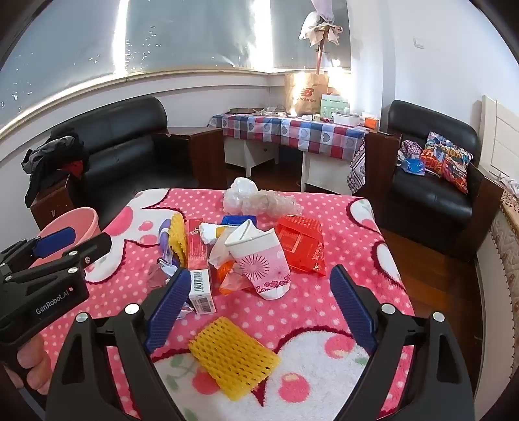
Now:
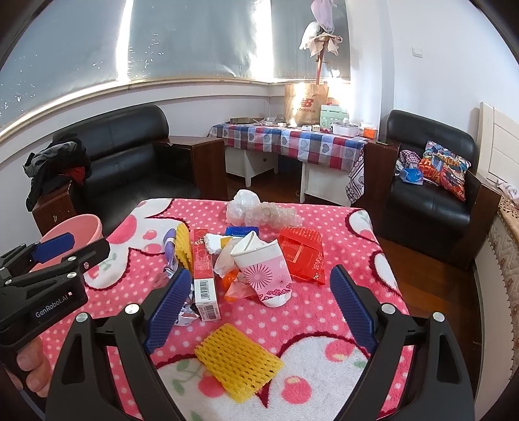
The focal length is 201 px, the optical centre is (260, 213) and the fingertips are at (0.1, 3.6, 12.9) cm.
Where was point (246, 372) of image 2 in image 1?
[241, 369]
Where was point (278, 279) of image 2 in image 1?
[275, 270]
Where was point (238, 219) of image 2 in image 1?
[235, 208]
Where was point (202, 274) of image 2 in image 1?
[196, 265]
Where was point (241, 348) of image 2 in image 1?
[237, 344]
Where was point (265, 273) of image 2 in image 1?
[261, 264]
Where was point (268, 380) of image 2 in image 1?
[264, 377]
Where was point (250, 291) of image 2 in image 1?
[246, 283]
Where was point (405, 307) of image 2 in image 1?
[408, 300]
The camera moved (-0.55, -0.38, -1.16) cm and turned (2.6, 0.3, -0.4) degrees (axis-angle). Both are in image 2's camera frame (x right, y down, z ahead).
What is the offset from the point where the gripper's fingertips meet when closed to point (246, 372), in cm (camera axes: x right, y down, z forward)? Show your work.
Match in image 1: (241, 369)
Lens distortion: too large to triangulate
Depth ≈ 14.4 cm
Right of the camera ≈ -1.3 cm
Down from the camera ≈ 15.0 cm
From the fingertips = (right, down, depth) − fingertips = (-1.3, 15.0, 14.4) − (0.1, 3.6, 12.9) = (-1.4, 11.4, 1.5) cm
Between the fingers? no
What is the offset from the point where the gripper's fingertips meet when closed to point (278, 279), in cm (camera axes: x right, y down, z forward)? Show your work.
Match in image 1: (275, 270)
Lens distortion: small
Without the rotation = (275, 270) rotated by (-2.6, -0.3, 0.4) degrees = (274, 280)
Shift in x = 274 − 278 = -4 px, too small to triangulate
Depth ≈ 21.9 cm
Right of the camera ≈ 2.1 cm
Down from the camera ≈ 7.5 cm
From the fingertips = (right, down, depth) − fingertips = (2.1, 7.5, 21.9) − (0.1, 3.6, 12.9) = (2.0, 3.9, 9.0) cm
Between the fingers? no
